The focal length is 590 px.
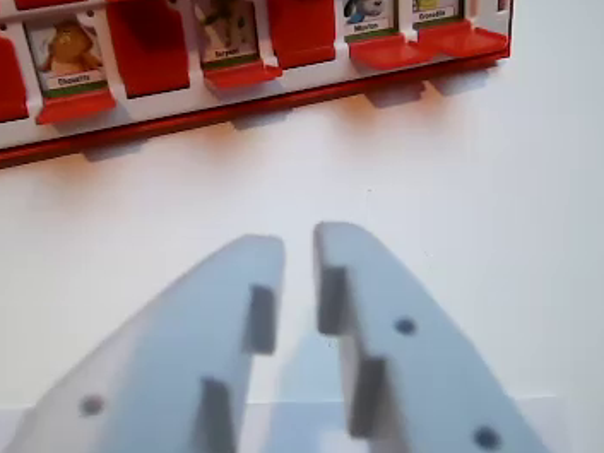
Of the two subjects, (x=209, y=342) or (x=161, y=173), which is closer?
(x=209, y=342)

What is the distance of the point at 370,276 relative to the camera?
0.304 feet

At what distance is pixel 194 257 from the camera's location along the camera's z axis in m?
0.230

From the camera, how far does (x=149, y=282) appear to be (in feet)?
0.732

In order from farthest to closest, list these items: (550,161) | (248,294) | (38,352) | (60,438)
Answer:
(550,161) > (38,352) > (248,294) > (60,438)

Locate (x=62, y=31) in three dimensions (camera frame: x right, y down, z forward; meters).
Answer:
(-0.090, -0.074, 0.212)

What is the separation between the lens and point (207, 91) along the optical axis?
0.234 m

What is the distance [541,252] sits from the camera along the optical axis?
25.4 cm

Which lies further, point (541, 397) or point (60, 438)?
point (541, 397)

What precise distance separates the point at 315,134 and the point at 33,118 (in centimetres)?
11.5

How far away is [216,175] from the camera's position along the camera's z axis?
0.242 m

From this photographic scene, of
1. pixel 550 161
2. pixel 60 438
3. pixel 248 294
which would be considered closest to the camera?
pixel 60 438

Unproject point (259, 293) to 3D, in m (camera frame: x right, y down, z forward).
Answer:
(-0.007, 0.010, 0.092)

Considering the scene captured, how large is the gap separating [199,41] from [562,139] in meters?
0.165

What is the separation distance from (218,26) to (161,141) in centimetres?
5.3

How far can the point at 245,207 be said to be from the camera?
0.783ft

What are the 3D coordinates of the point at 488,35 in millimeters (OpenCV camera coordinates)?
(77, -80, 248)

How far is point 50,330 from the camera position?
21.2 centimetres

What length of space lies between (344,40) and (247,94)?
0.047 m

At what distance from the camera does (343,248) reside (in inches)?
3.91

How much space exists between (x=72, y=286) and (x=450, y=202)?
6.12 inches

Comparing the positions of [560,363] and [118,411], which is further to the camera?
[560,363]

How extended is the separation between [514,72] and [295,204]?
0.125m
